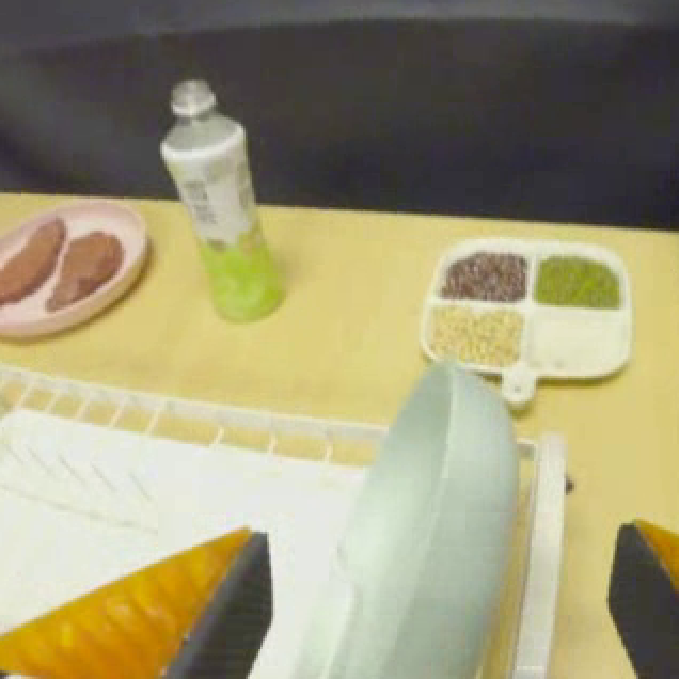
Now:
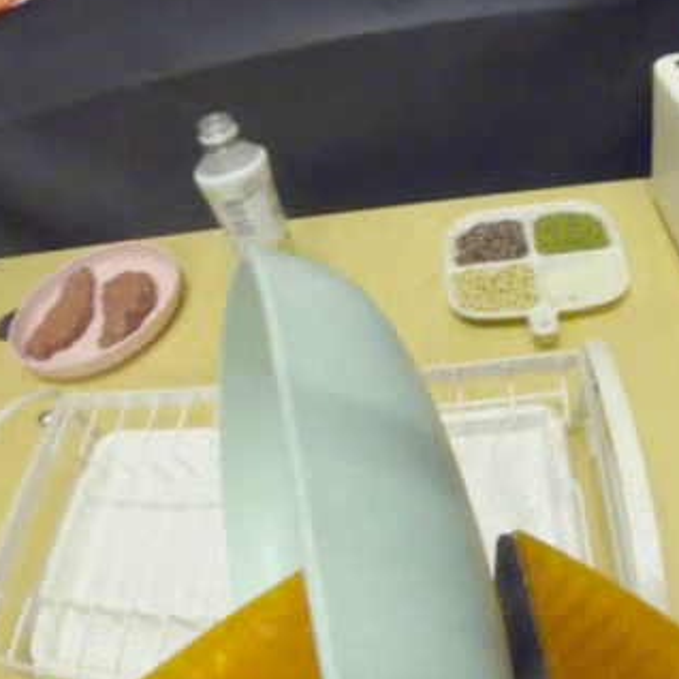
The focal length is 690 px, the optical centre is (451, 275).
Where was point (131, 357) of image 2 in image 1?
[72, 327]
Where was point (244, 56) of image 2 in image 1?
[267, 23]
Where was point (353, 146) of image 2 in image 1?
[367, 139]
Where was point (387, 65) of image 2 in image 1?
[419, 58]
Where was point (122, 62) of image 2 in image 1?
[139, 13]
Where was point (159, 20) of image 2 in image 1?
out of view
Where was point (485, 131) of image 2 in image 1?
[515, 149]
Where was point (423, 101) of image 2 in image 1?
[452, 105]
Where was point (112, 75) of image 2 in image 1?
[127, 26]
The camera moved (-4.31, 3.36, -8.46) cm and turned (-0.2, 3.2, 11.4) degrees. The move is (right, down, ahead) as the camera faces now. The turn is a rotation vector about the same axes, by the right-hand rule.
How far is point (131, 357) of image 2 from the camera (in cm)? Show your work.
In image 1: (72, 327)
Lens distortion: too large to triangulate
Depth by eye ≈ 60.2 cm
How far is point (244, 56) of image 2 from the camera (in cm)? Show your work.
In image 1: (267, 23)
Lens distortion: too large to triangulate
Depth by eye ≈ 69.0 cm
